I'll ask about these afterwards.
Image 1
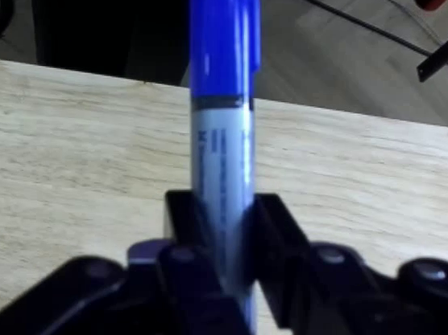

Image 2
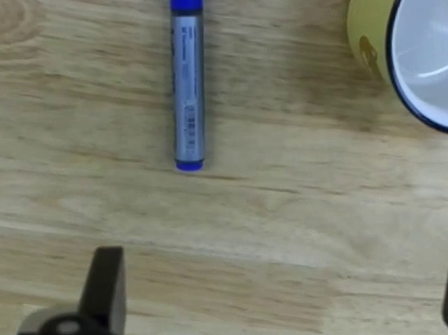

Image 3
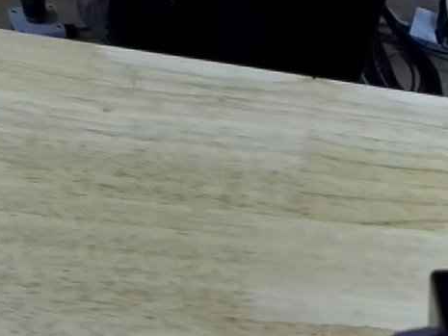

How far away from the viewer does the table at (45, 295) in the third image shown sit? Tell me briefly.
10.8 inches from the camera.
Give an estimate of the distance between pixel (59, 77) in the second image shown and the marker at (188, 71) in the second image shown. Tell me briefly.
Approximately 3.0 inches.
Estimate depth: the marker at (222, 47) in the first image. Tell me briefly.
Maybe 6.5 inches.
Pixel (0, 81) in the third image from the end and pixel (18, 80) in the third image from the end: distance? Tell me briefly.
Estimated: 0.5 inches.
